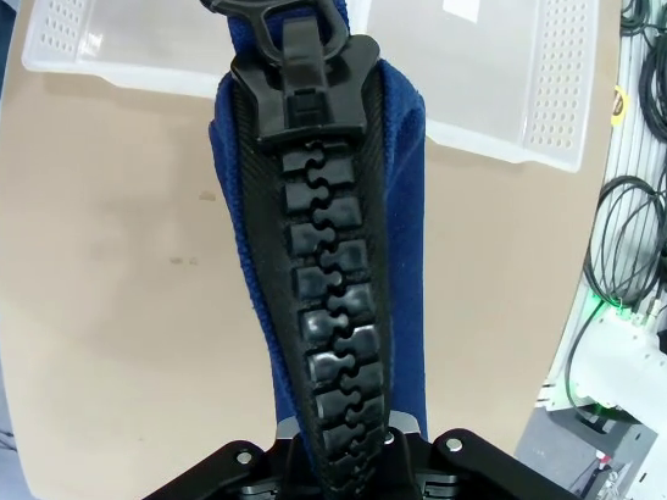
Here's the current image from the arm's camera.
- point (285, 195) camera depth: 0.082 meters
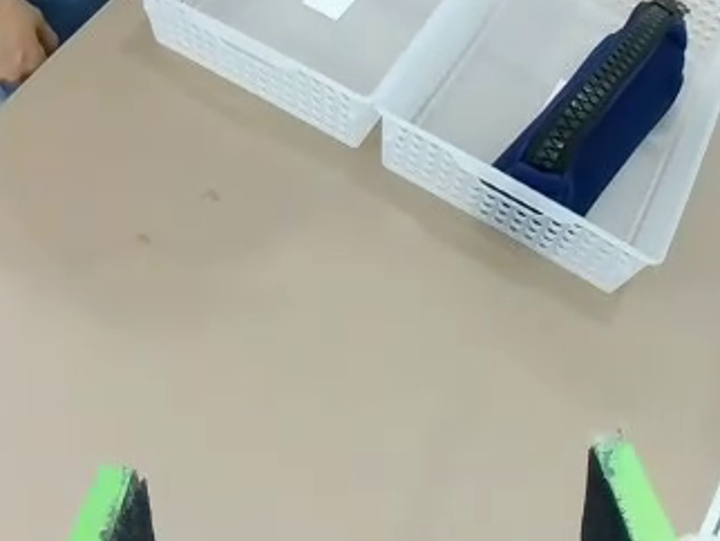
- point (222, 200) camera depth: 0.562 meters
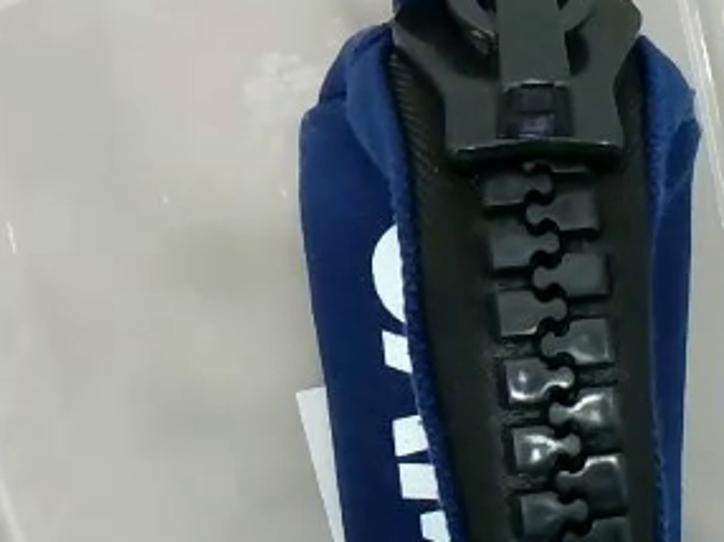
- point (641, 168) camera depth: 0.106 meters
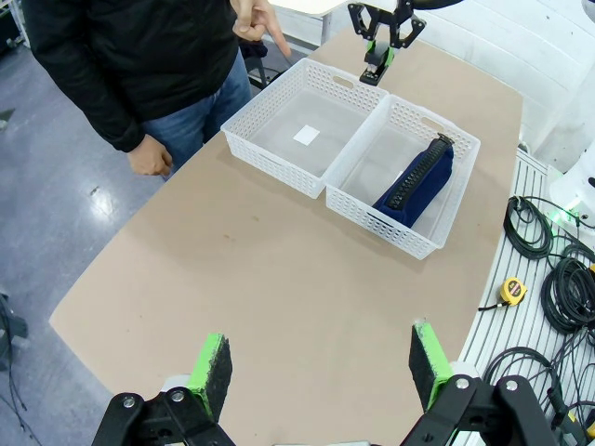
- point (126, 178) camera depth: 1.678 meters
